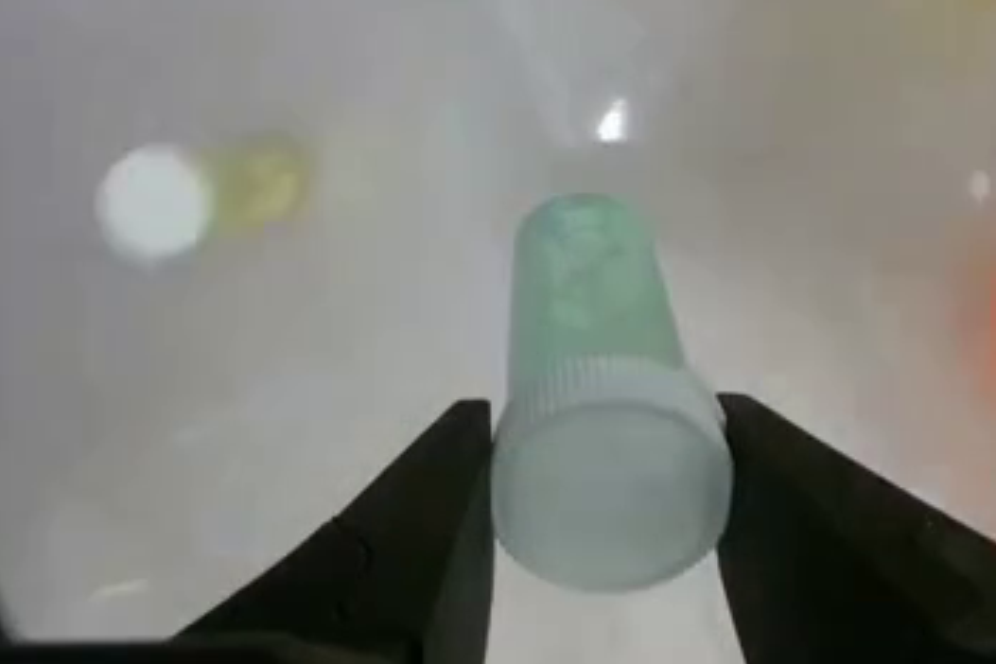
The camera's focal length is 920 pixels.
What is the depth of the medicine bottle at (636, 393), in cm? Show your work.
Real span ≈ 2.2 cm
Edges: (506, 393), (713, 393)
Apparent span = 713 − 506 = 207 px
Depth = focal length × real span ÷ apparent span = 920 × 2.2 ÷ 207 = 9.8 cm
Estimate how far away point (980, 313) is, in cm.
25.0
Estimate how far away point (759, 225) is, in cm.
26.0
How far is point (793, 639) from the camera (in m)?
0.087
